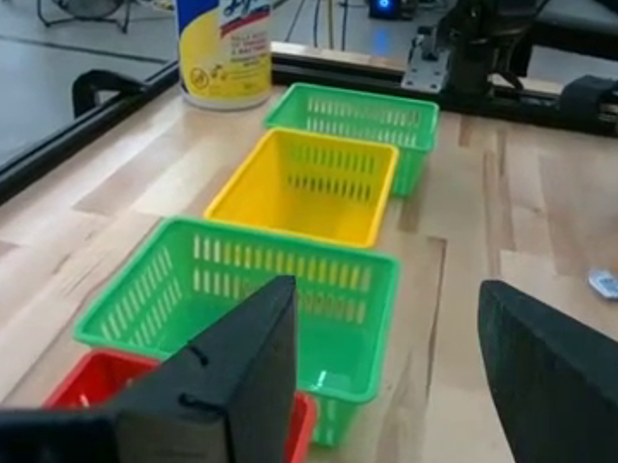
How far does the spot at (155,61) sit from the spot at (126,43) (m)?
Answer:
0.367 meters
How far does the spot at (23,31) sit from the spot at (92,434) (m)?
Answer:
4.207 meters
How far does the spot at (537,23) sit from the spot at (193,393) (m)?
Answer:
1.010 meters
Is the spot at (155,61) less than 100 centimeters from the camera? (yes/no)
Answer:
no
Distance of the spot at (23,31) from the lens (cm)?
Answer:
360.7 centimeters
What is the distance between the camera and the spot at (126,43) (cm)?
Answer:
350.3 centimeters
